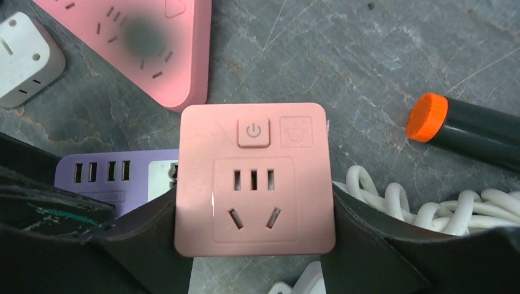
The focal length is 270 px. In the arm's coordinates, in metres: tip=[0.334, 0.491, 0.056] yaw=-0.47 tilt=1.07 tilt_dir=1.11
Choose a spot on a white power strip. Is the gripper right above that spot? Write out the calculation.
White power strip: at (31, 54)
Going straight down, the gripper lands at: (256, 178)
Error right in the image ~ -0.169 m
Error up in the image ~ 0.095 m
Image right, in the arm's axes = (cos(yaw), sin(yaw)) = (cos(-0.47), sin(-0.47)) = (0.892, -0.453)
Image up, in the arm's axes = (-sin(yaw), cos(yaw)) = (0.453, 0.892)
Move = error right * image right + error up * image up = -0.169 * (0.892, -0.453) + 0.095 * (0.453, 0.892) = (-0.108, 0.161) m
Target = tip + move = (0.334, 0.491) + (-0.108, 0.161) = (0.226, 0.652) m
Distance to move = sqrt((-0.108)**2 + 0.161**2) = 0.194 m
Lined up (within 0.02 m)? 0.194 >= 0.02, so no
